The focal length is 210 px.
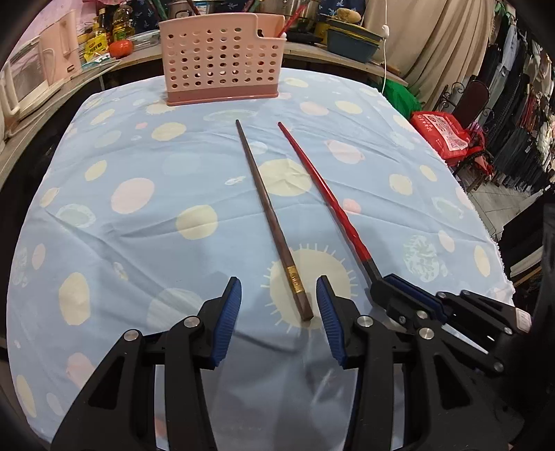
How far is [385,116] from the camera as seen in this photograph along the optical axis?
0.342 meters

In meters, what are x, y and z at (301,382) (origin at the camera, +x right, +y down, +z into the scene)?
(0.015, 0.101, 0.110)

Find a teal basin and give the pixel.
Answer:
(350,43)

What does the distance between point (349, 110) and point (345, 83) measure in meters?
0.183

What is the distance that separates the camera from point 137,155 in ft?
0.654

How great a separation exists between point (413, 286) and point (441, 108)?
4.427ft

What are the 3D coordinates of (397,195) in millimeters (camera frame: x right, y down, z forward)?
(137, -34, 215)

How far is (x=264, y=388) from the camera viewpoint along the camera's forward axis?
105mm

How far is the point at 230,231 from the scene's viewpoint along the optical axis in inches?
6.45

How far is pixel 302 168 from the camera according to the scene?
0.699 feet

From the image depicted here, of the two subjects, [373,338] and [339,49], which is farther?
[339,49]

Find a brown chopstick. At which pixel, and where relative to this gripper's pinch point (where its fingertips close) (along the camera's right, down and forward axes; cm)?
[267,207], offset (-0.9, -4.9, 4.8)

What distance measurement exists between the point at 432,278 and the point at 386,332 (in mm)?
144

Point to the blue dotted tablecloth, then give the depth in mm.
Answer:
(138, 243), 146 mm

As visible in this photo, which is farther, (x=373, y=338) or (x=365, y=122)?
(x=365, y=122)

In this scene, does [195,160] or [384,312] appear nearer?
[384,312]

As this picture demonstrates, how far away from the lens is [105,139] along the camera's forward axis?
0.213 m

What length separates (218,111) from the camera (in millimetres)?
260

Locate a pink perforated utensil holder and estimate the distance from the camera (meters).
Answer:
(222, 58), 0.228 meters

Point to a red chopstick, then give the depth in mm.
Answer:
[322,187], 200 mm

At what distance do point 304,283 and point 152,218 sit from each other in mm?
135

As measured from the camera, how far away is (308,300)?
141 mm
